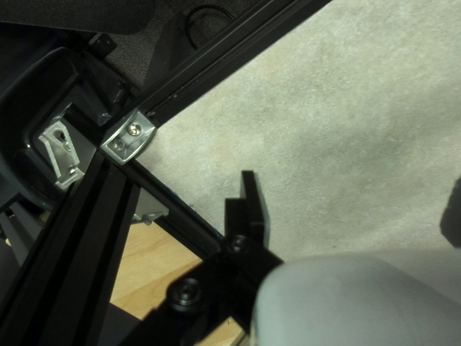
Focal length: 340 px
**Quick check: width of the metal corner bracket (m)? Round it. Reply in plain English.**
For the metal corner bracket, the width is 0.02 m.

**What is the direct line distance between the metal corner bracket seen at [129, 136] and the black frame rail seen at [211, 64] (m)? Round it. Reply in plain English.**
Taking depth into account, the metal corner bracket and the black frame rail are 0.07 m apart.

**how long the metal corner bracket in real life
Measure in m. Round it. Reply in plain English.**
The real-world length of the metal corner bracket comes to approximately 0.03 m.

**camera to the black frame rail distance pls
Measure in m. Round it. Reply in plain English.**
Measured from the camera, the black frame rail is 0.21 m away.

